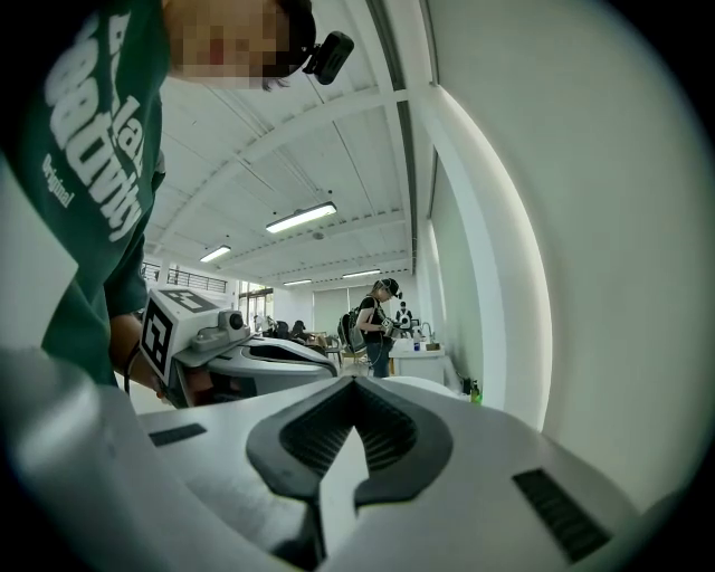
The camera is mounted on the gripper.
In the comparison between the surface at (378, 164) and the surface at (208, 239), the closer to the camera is the surface at (378, 164).
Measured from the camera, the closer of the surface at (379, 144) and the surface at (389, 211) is the surface at (379, 144).
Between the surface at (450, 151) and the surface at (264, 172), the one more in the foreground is the surface at (450, 151).
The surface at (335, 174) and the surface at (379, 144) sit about 0.59 metres from each other.
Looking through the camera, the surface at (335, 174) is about 1.71 metres away.
